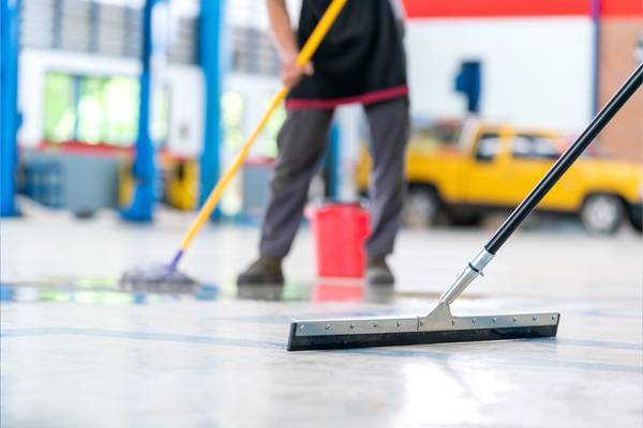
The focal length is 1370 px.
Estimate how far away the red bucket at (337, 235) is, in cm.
577.3
